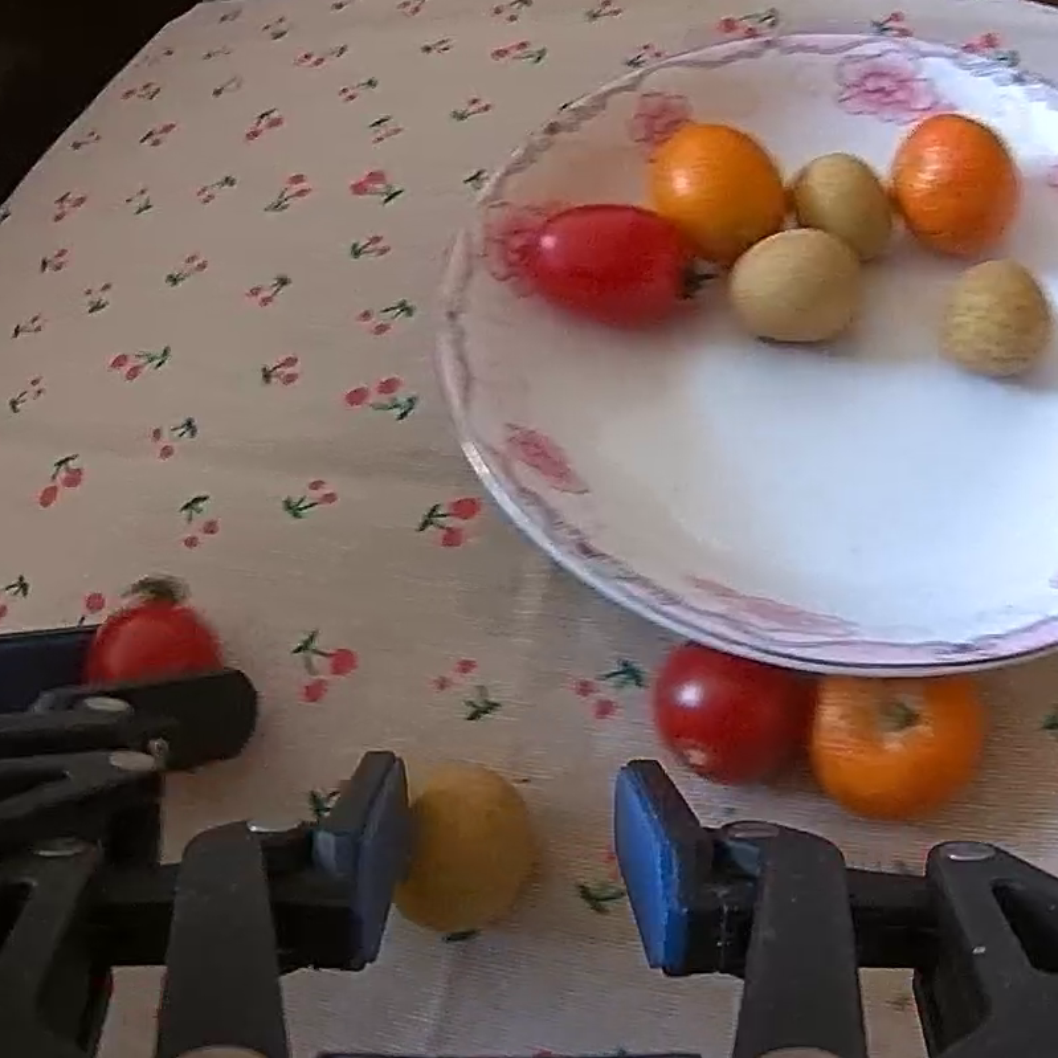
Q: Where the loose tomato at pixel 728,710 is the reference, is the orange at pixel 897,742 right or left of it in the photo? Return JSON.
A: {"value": "right"}
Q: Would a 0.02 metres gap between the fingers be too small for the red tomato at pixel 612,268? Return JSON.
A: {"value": true}
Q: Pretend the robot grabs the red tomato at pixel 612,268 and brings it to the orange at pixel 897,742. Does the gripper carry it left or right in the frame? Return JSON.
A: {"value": "right"}
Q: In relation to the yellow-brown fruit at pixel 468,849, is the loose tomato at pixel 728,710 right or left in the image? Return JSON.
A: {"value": "right"}
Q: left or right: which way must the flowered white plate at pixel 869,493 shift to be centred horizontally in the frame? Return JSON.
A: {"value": "left"}
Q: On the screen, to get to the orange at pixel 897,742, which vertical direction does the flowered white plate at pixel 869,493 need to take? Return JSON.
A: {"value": "down"}
